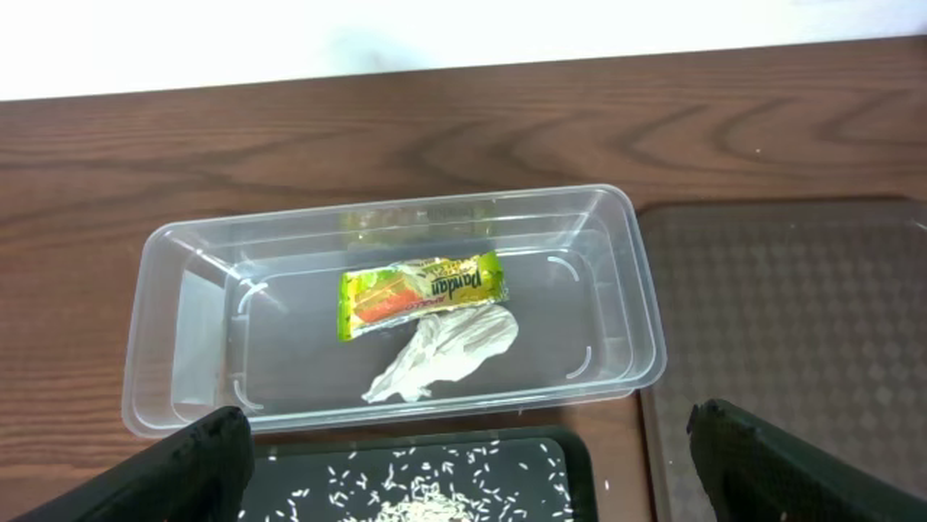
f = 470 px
In this image, the green-and-yellow wrapper sits on the gripper's left.
The distance between the camera and the green-and-yellow wrapper comes out to 14.7 inches.
